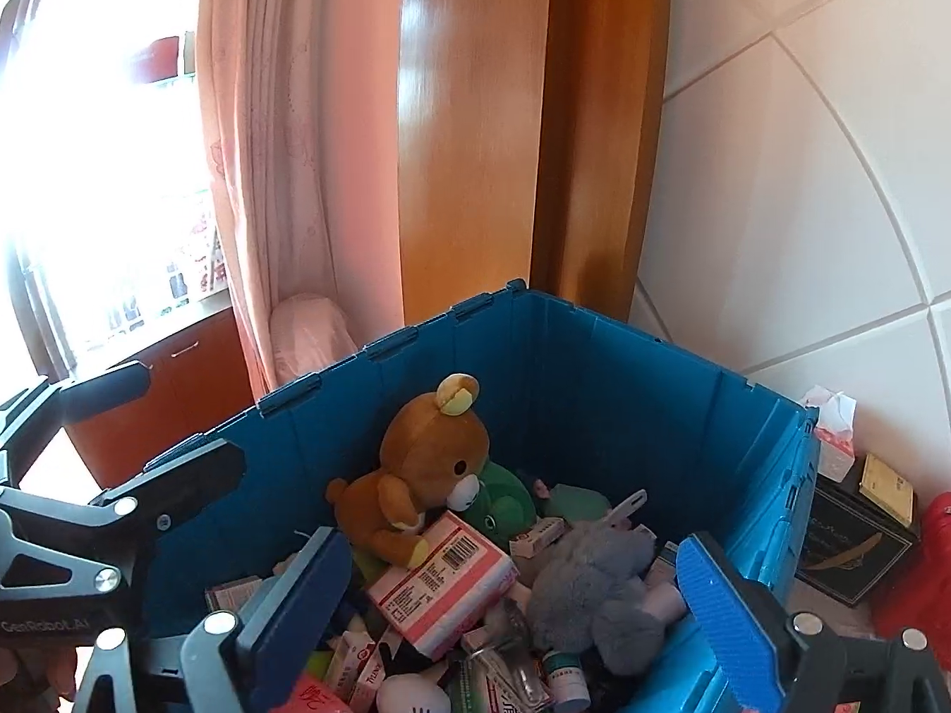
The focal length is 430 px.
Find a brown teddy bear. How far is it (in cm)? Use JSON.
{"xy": [434, 446], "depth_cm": 38.2}
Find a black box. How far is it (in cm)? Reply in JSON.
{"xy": [853, 541], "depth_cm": 44.2}
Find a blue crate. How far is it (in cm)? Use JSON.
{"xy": [583, 398], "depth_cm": 56.3}
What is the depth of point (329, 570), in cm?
9.9
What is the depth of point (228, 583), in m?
0.321
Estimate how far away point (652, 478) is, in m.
0.538
